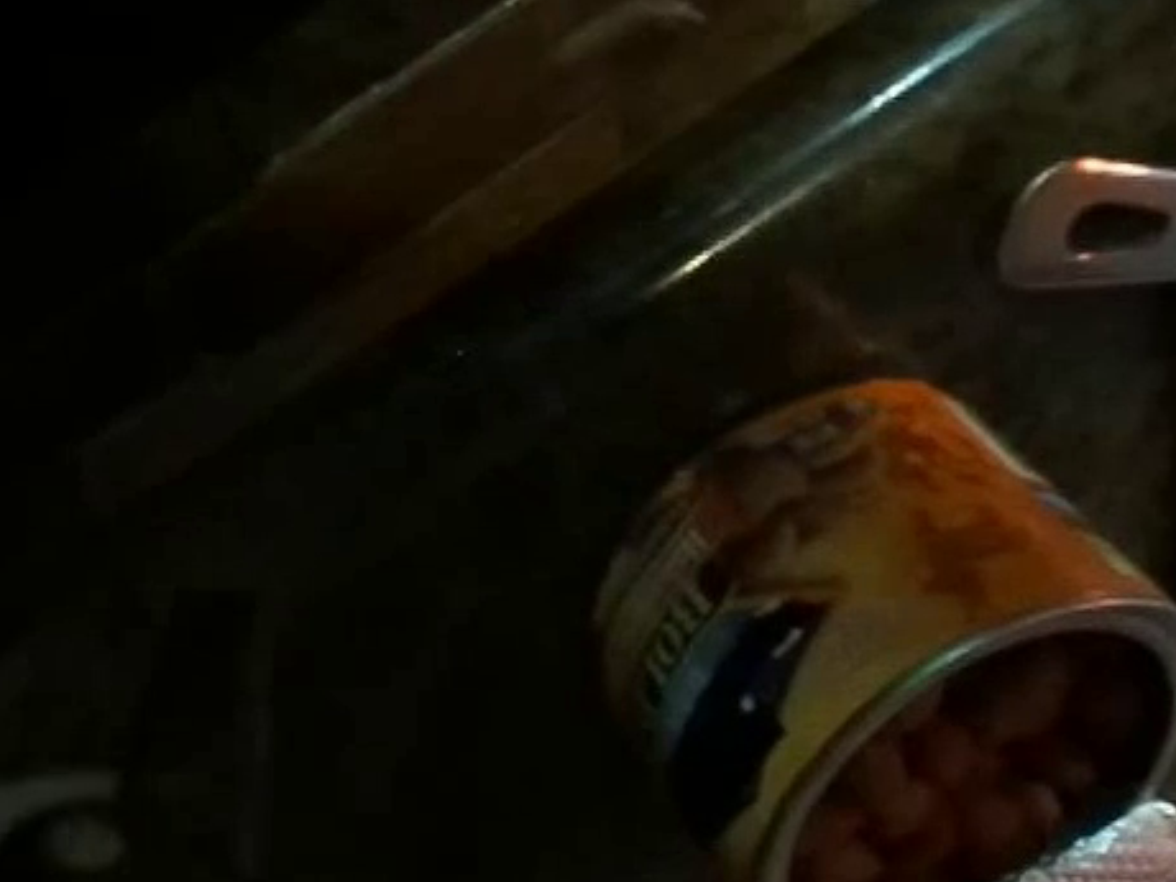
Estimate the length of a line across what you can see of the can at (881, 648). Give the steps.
Physical span ≈ 7.6 cm
Endpoints: (665, 783), (1085, 523)
Span in the image = sqrt((1085 - 665)^2 + (783 - 523)^2) = 494 px
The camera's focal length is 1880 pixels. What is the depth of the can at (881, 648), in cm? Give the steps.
Depth = focal length * physical span / span in the image = 1880 * 7.6 / 494 = 28.9 cm
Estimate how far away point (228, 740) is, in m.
0.13
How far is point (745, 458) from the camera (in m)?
0.30
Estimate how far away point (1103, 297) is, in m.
0.33
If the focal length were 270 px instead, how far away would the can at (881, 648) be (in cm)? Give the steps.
Depth = focal length * physical span / span in the image = 270 * 7.6 / 494 = 4.2 cm
